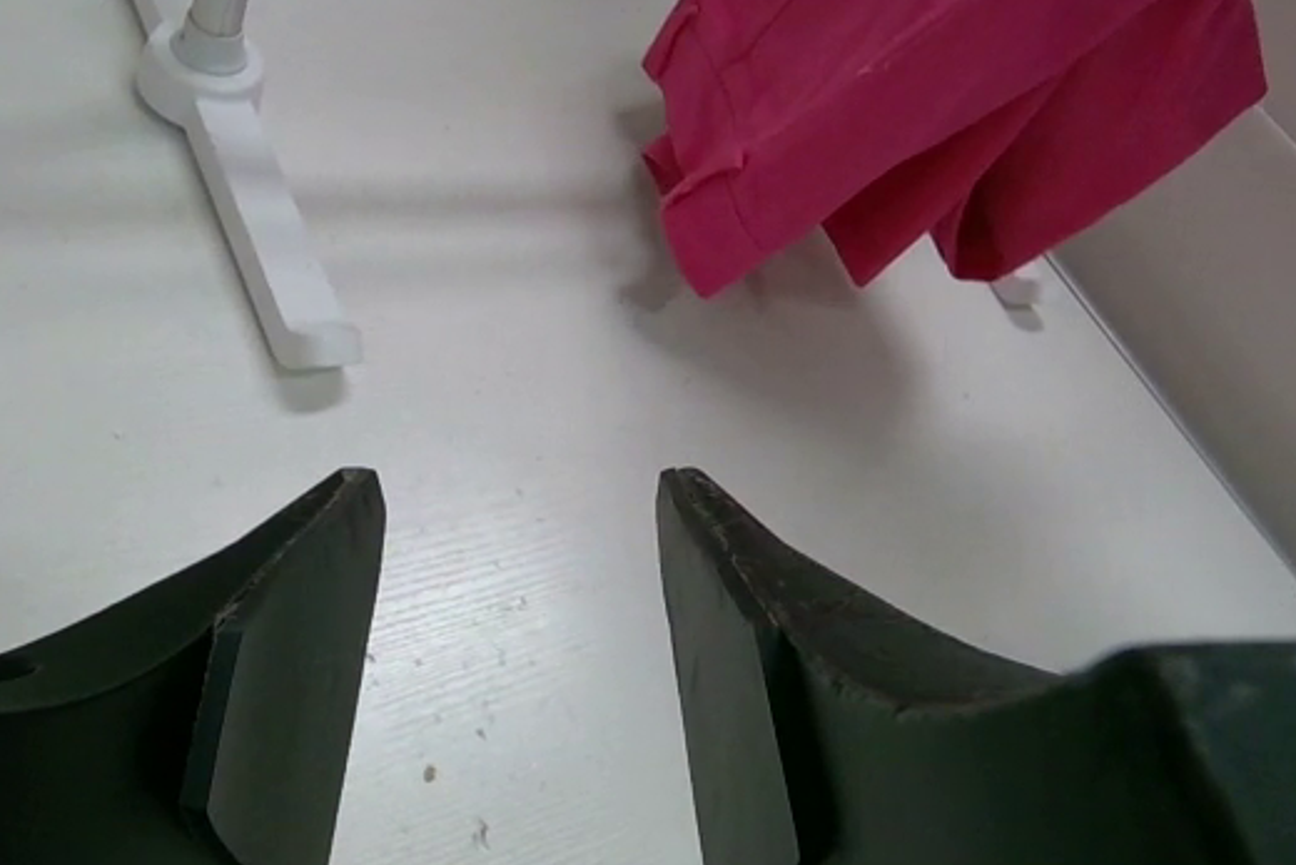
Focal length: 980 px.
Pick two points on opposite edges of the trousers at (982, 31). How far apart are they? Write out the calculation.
True span ≈ 28.7 cm
Edges: (659, 31), (1257, 31)
Span in the image = 1257 − 659 = 598 px
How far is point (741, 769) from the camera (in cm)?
8.9
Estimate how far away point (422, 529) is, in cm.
39.6
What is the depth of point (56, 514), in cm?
34.5
